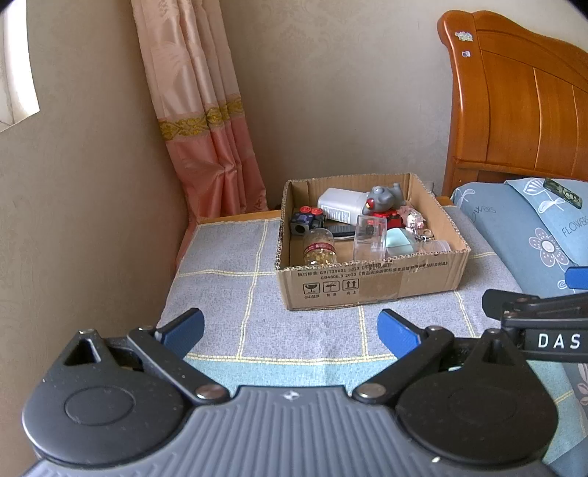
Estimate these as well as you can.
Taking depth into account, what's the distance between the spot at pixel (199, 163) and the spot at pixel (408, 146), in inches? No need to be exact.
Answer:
About 29 inches
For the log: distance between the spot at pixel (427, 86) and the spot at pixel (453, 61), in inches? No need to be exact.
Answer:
About 6 inches
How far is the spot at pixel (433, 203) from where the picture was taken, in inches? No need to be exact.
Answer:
About 16 inches
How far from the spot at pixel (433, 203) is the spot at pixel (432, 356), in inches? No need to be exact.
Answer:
About 15 inches
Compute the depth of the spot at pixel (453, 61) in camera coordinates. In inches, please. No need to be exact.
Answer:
About 23 inches
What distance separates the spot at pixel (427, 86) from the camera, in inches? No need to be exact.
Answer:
About 30 inches
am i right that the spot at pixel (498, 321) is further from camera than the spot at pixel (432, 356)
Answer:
Yes
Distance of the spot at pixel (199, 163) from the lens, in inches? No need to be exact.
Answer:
About 27 inches
